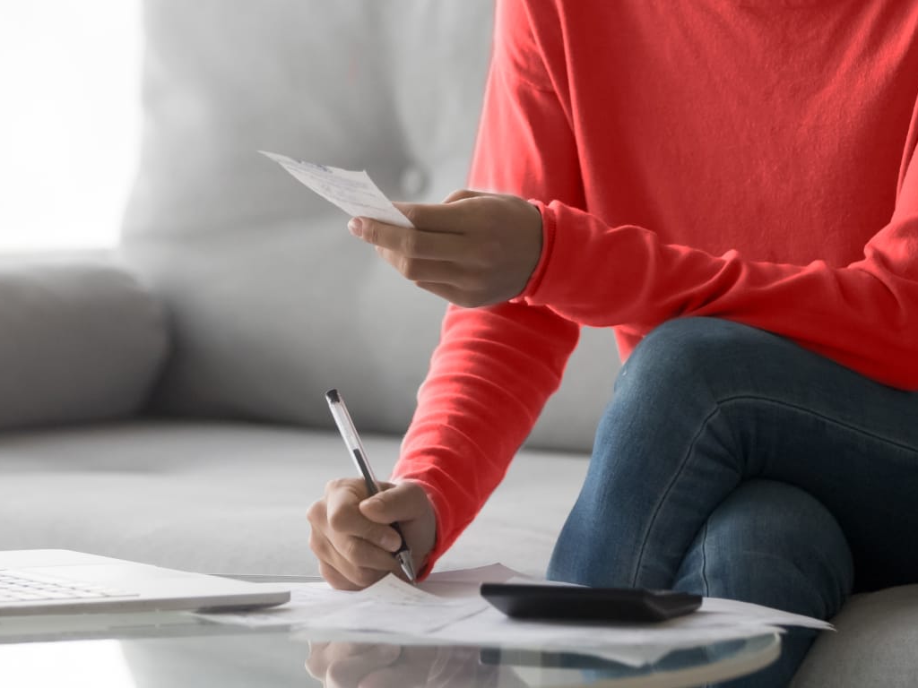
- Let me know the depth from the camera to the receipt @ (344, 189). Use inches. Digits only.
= 60.3
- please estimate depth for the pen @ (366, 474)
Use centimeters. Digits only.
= 175.4
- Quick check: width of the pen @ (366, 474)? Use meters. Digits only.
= 0.008
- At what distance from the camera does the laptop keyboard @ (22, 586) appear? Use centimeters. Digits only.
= 163.7
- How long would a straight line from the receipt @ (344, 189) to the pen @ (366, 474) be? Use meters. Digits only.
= 0.286
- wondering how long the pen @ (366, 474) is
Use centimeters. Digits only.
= 14.0
